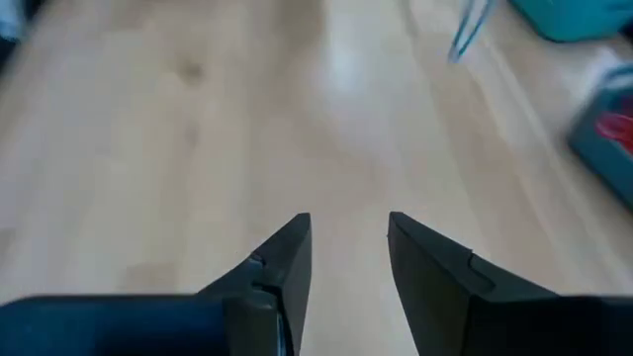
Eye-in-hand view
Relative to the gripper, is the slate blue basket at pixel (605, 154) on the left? No
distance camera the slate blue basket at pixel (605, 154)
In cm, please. That's 25.7 cm.
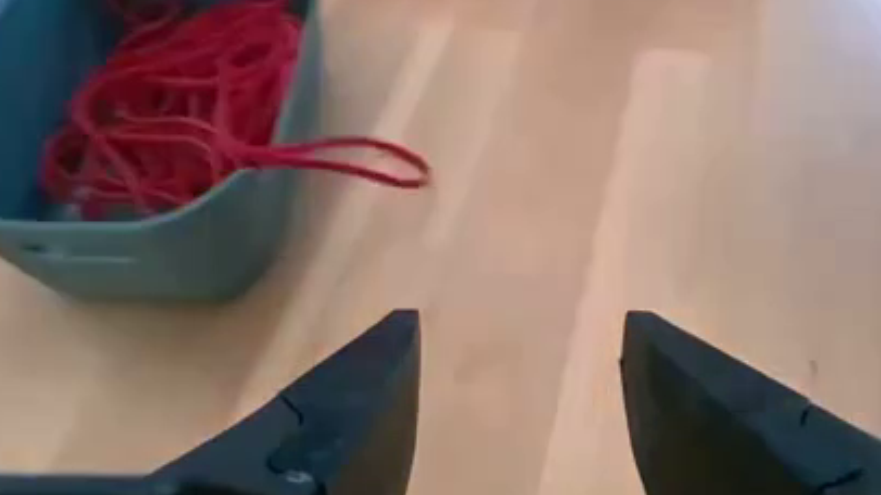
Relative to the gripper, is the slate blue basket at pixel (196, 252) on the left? Yes
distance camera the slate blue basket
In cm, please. That's 20.4 cm.
